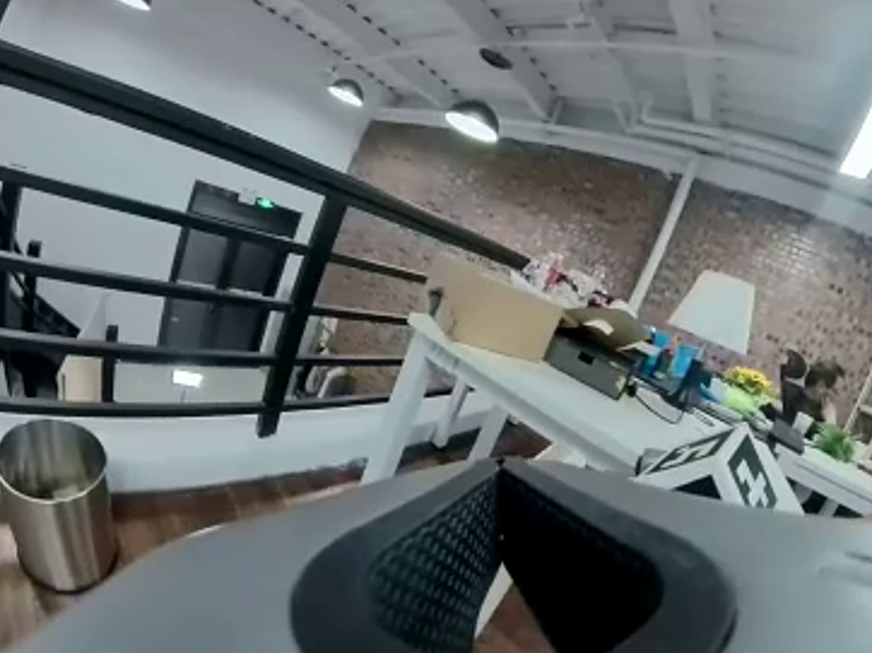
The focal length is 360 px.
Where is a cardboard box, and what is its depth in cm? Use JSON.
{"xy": [485, 312], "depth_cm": 68.8}
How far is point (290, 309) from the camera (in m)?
1.009
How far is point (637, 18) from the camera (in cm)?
231.8
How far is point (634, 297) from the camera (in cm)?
330.9
